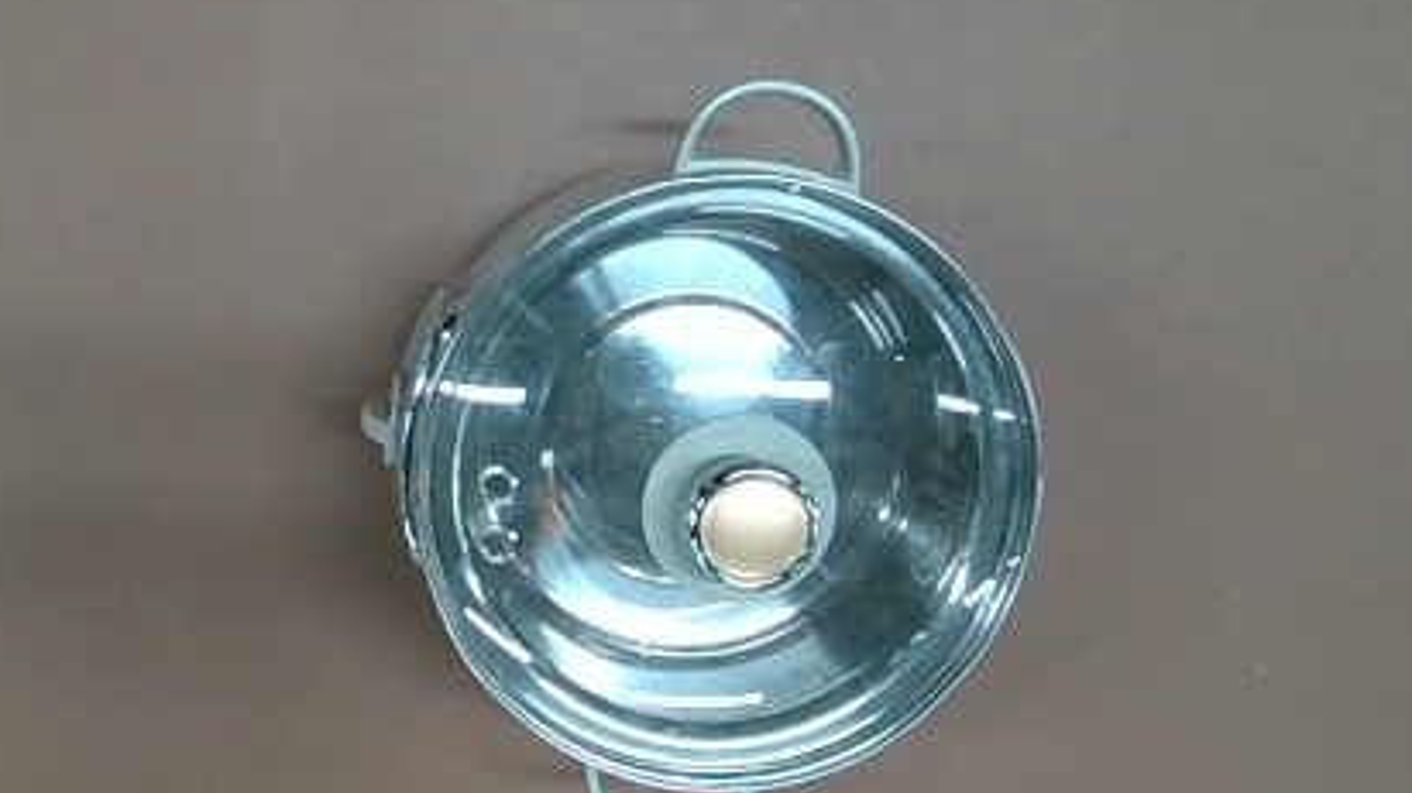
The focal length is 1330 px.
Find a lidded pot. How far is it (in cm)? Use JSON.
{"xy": [716, 489], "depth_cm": 45.4}
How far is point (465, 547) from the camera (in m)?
0.524
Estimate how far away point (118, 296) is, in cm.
61.8
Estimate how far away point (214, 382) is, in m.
0.624
